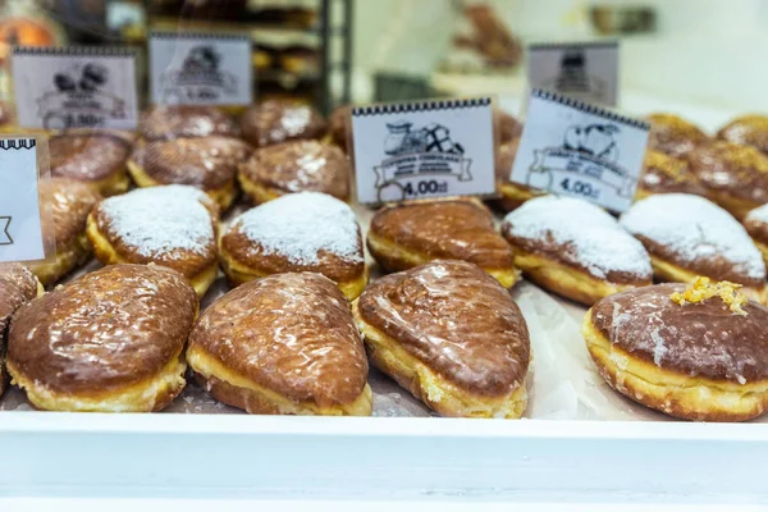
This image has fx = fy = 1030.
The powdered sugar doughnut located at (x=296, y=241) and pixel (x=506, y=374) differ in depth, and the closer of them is pixel (x=506, y=374).
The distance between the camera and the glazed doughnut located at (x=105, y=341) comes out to 495 mm.
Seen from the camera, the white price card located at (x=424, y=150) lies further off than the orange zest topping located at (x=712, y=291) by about 126 mm.
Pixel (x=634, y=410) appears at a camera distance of 538 mm.
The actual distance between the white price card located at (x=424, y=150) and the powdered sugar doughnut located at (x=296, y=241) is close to 117 mm.
